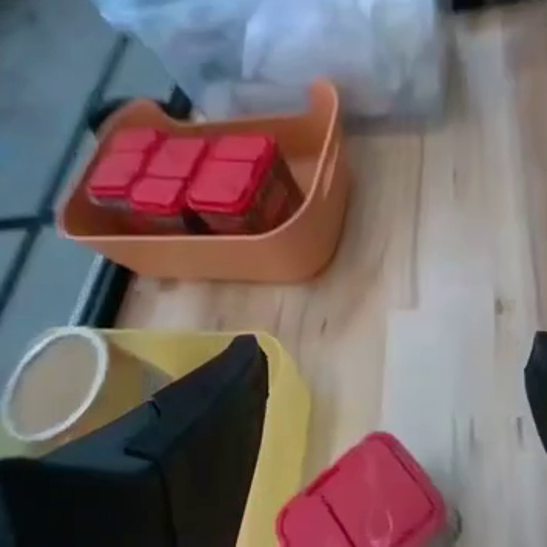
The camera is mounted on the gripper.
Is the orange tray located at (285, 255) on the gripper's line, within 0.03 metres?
no
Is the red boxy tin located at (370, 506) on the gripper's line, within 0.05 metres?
no
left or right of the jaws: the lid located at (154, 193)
left
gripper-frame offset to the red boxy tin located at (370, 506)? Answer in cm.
0.2 centimetres left / 10.6 centimetres down / 6.6 centimetres forward
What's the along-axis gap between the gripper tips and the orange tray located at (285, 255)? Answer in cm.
23.1 centimetres
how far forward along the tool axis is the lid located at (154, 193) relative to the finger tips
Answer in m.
0.245 metres
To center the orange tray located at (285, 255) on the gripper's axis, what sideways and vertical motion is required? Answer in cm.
5.5 centimetres left / 4.9 centimetres down
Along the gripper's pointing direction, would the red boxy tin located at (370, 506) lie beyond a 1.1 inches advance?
yes
